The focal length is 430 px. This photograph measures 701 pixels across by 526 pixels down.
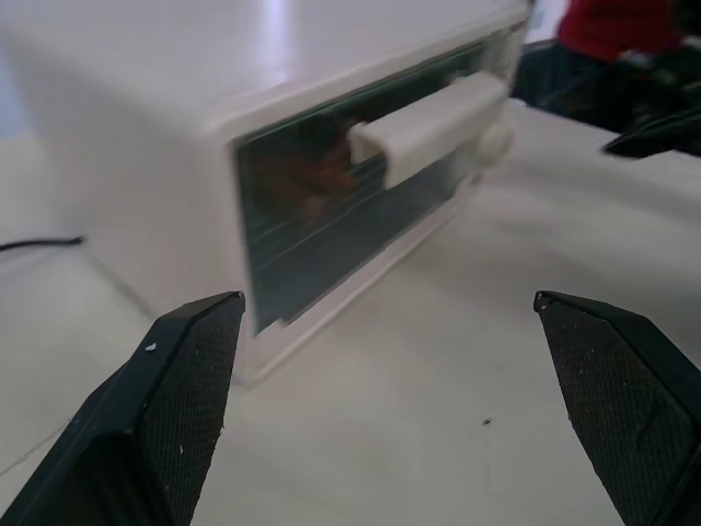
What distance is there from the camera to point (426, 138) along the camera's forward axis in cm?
23.8

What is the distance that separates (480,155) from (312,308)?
0.199 m

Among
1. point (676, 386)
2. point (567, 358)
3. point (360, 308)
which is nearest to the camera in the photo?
point (676, 386)

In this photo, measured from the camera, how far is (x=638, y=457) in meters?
0.068

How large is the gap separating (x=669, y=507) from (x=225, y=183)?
0.549 ft

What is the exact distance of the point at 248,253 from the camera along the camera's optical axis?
21.6 cm

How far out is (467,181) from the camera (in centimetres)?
39.3

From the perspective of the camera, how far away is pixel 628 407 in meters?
0.070

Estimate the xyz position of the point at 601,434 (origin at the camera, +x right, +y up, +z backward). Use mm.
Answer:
(46, -30, -77)

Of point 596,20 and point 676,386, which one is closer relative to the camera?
point 676,386

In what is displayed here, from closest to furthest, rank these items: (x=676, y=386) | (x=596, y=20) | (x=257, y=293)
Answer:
(x=676, y=386) → (x=257, y=293) → (x=596, y=20)

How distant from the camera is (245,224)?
204mm

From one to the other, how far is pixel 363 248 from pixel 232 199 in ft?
0.496

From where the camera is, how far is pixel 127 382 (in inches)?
2.52

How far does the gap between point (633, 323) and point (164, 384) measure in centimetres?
8.0

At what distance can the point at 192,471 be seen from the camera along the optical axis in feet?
0.240

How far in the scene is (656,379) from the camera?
0.211 ft

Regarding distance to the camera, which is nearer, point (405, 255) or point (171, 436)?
point (171, 436)

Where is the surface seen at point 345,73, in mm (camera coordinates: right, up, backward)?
(-2, 94, -209)

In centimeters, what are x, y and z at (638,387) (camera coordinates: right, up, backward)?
(4.6, -1.9, -6.8)

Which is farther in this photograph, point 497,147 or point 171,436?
point 497,147
